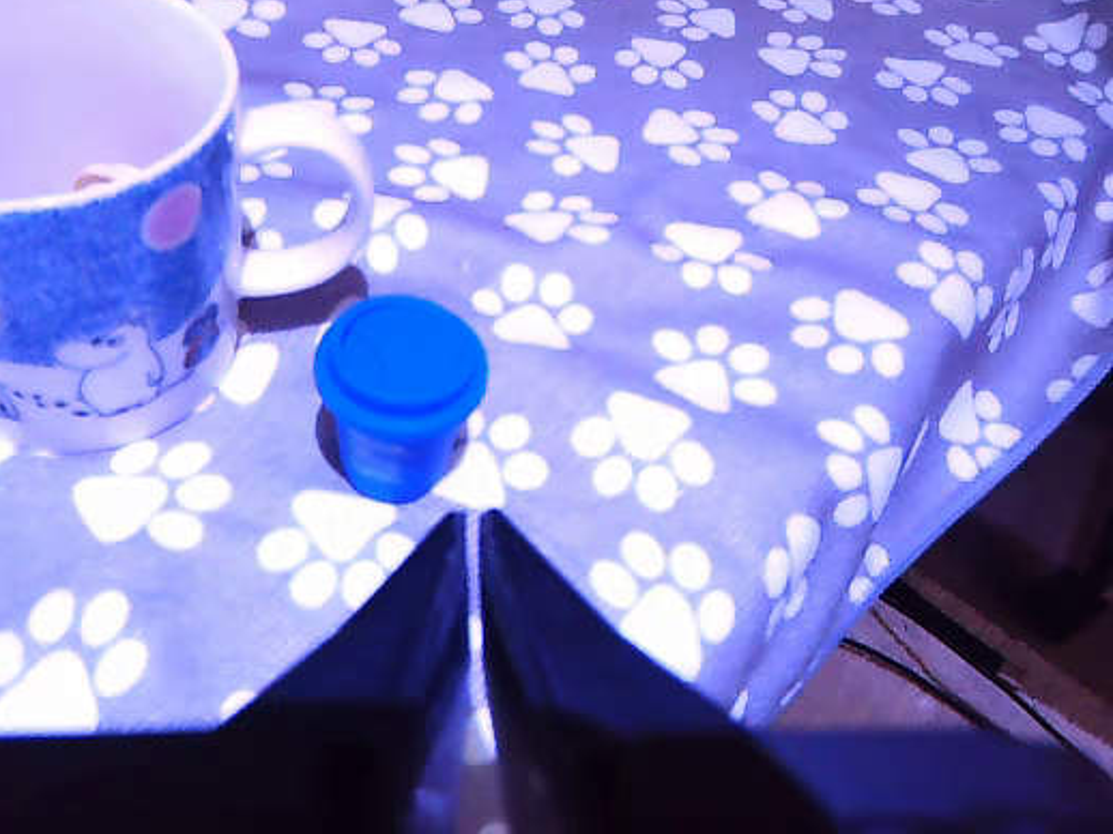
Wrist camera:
Q: Do you think the coffee cup or the paw-print counter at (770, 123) is closer to the camera?
A: The coffee cup
Q: will need to grip the blue capsule, how wide is it
A: 3.4 centimetres
Q: How far is the table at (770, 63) from where the picture was taken?
A: 37.0 centimetres
